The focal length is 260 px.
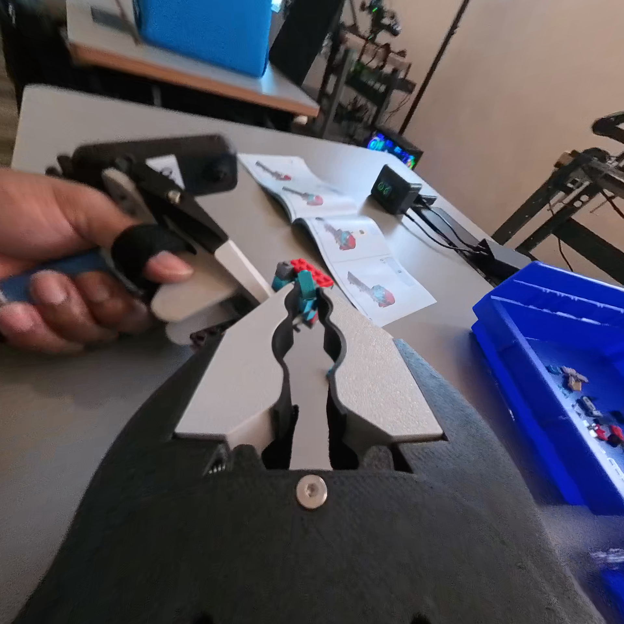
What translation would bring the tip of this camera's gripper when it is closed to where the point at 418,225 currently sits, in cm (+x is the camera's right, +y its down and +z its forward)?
(19.5, -14.2, 32.2)

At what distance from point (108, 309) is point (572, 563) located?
365 millimetres

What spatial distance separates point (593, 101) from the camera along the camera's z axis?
5.748ft

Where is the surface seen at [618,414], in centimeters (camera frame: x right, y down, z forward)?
(36.5, 12.2, 31.2)

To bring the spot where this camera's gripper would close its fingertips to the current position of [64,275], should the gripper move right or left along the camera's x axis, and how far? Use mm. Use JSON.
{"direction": "left", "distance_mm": 133}

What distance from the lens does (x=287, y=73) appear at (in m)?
1.212

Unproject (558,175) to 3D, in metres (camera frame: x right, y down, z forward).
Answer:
(1.124, -0.624, 1.195)

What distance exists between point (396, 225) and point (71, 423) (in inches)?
18.92

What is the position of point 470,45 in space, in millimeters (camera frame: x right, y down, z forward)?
(1351, -2281, 2237)

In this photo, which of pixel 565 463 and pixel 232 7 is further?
pixel 232 7

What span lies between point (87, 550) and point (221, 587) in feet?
0.086

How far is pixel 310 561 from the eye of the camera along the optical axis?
1.66 inches

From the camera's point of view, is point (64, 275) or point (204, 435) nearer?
point (204, 435)

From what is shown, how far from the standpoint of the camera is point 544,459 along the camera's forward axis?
9.27 inches

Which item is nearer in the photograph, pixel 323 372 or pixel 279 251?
pixel 323 372

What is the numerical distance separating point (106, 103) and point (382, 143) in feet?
8.248

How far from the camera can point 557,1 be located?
179.2cm

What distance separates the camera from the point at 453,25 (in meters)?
2.022

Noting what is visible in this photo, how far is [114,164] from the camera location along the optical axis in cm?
16.2

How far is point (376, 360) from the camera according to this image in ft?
0.284

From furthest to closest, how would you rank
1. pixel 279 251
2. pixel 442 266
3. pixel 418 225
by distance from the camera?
1. pixel 418 225
2. pixel 442 266
3. pixel 279 251

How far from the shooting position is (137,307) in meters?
0.167

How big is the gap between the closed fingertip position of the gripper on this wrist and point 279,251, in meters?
0.180

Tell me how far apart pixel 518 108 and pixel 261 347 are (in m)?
3.040

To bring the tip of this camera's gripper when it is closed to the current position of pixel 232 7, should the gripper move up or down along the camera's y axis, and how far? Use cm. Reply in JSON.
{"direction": "up", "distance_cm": 94.6}

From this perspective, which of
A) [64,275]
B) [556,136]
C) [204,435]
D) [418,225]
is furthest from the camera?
[556,136]

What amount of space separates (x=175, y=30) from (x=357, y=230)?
1.019 meters
